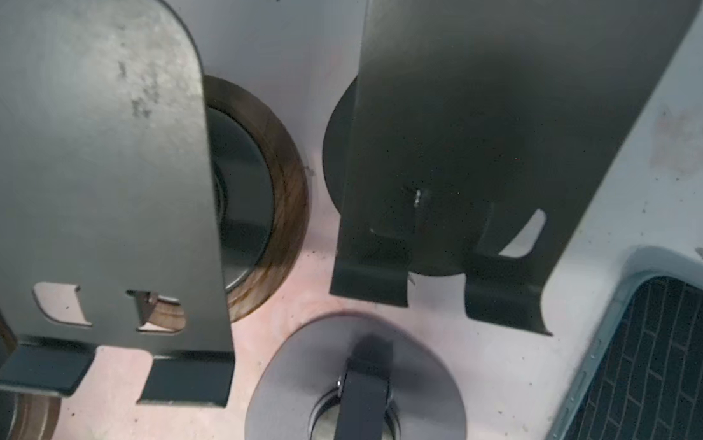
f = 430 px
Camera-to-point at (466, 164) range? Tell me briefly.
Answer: Approximately 10.2 cm.
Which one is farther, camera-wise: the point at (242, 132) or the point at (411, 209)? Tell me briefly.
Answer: Farther: the point at (242, 132)
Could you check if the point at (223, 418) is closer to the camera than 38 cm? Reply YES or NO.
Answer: YES
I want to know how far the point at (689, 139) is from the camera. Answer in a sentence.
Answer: The depth is 16.3 cm.
